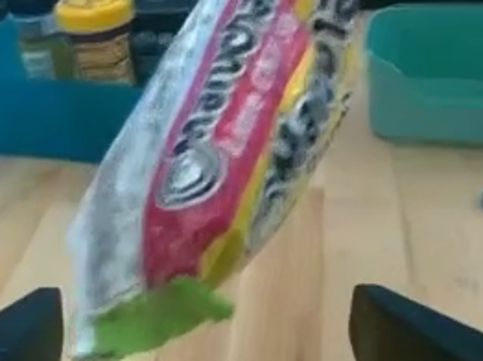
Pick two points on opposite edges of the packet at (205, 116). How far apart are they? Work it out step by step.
Real span ≈ 5.0 cm
Endpoints: (147, 83), (308, 176)
Apparent span = √((308 - 147)² + (176 - 83)²) = 186 px
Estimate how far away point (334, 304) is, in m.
0.302
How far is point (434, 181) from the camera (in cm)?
37.0
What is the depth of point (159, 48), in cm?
43.8
